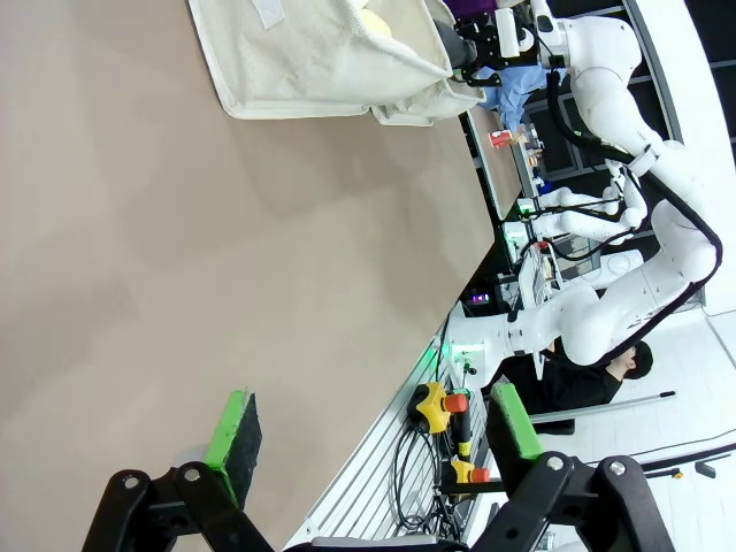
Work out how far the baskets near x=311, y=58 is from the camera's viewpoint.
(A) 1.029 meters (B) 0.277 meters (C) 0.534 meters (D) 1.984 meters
B
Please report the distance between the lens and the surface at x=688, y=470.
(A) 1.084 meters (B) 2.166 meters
B
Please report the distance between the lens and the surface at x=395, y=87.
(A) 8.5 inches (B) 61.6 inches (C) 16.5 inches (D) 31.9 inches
C
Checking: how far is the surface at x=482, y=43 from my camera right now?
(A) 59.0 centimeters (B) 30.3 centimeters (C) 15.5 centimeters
A
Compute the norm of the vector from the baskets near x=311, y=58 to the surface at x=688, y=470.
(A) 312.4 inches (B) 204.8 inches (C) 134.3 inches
C
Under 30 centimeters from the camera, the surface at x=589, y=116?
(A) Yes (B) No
B
